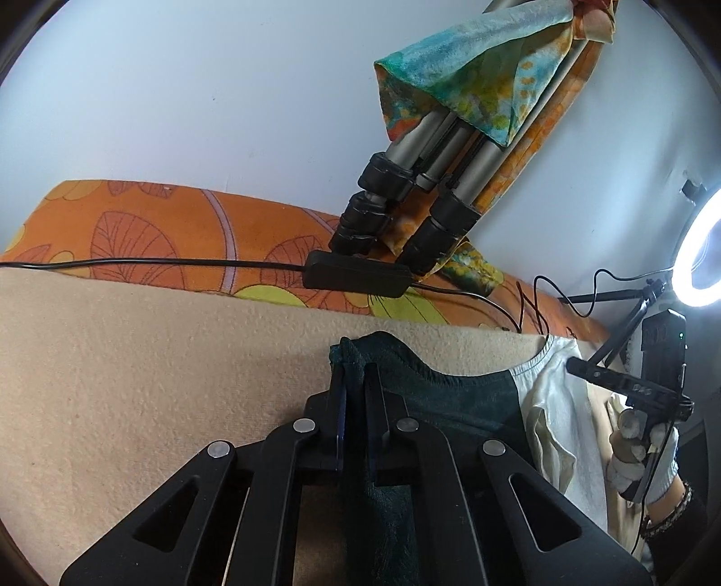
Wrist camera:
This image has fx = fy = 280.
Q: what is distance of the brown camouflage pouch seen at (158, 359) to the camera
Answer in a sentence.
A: I can't find the brown camouflage pouch in this picture.
Q: Give the pixel coordinates of the orange leaf-print cover.
A: (157, 234)
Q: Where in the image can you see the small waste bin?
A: There isn't a small waste bin in this view.
Q: At which pixel can you see a beige blanket, and how far away, in cm?
A: (157, 369), 8.9 centimeters
Q: Can you tell me whether the surface at (390, 414) or the power brick is closer to the camera? Tell me briefly.
A: The closer one is the surface at (390, 414).
Q: Locate the folded tripod and estimate the distance from the camera (cm).
A: (420, 189), 14.8 centimeters
